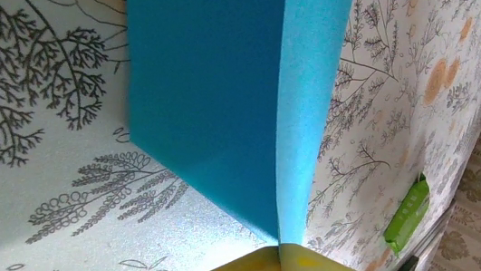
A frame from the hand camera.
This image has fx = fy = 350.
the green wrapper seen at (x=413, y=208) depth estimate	34.7 centimeters.
